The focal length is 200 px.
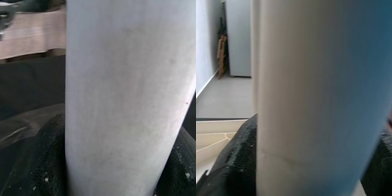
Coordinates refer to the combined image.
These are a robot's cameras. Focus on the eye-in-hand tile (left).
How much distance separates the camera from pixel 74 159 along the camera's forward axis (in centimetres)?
6.2

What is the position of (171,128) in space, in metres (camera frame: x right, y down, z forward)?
(0.021, 0.009, 0.057)

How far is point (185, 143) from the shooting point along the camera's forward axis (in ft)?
0.22

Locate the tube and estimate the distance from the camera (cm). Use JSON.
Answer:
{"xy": [137, 76], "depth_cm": 5.0}

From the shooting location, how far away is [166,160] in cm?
6.5

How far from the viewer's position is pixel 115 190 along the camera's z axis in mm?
62

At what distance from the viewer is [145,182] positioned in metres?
0.06

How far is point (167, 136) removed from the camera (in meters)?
0.06

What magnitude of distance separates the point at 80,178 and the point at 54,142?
15 mm

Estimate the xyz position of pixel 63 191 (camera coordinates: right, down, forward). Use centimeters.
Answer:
(-1.2, 3.2, 6.7)

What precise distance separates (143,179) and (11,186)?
4.0cm

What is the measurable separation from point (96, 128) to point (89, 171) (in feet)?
0.05

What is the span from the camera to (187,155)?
0.205 ft

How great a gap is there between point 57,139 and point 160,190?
0.128 ft

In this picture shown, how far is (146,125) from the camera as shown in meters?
0.05
